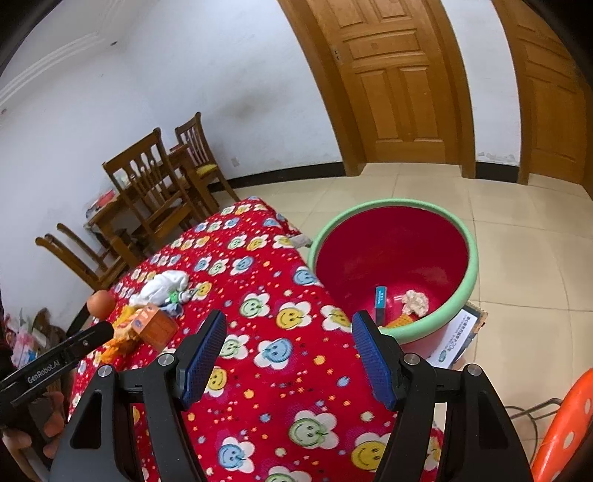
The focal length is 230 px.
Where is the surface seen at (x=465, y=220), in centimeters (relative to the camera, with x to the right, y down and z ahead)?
(88.7, -17.3, 91.1)

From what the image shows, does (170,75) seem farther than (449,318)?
Yes

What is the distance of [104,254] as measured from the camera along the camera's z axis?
59.40 inches

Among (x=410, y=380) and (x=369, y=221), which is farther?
(x=369, y=221)

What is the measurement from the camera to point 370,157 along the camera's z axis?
5.430ft

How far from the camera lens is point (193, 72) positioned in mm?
1450

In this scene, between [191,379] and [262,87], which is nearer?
[191,379]

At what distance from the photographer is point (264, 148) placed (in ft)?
6.072

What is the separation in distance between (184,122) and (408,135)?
2.162 m

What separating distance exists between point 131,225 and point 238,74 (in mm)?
1678

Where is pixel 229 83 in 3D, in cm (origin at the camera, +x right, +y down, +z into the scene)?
(-51.0, -139.9, 145.2)

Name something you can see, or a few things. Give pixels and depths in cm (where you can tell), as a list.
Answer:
- blue packet [380, 298]: 41.7 cm
- orange stool [567, 419]

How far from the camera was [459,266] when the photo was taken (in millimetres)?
270

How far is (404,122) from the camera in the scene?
4.272 ft

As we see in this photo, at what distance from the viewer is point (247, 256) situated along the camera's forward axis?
1.120 ft

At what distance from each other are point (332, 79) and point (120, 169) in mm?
1425

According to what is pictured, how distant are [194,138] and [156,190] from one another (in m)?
0.780

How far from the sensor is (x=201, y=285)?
1.088ft
